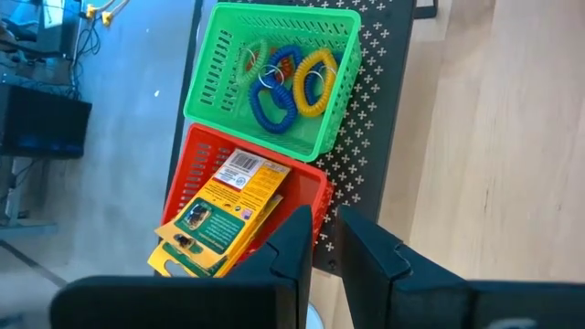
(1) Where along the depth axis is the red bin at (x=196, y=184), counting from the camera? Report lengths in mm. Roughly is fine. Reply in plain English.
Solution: 301 millimetres, roughly.
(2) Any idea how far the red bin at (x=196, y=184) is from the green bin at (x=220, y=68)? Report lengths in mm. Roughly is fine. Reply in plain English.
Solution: They're about 119 millimetres apart.
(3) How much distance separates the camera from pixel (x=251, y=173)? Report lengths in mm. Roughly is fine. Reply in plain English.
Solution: Its depth is about 283 millimetres.
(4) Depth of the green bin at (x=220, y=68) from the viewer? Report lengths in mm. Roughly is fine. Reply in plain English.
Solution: Depth: 293 millimetres.
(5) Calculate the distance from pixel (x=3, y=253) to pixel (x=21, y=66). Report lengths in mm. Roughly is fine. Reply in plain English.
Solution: Around 1857 millimetres.
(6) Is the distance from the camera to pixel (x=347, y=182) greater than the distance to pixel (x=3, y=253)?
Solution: No
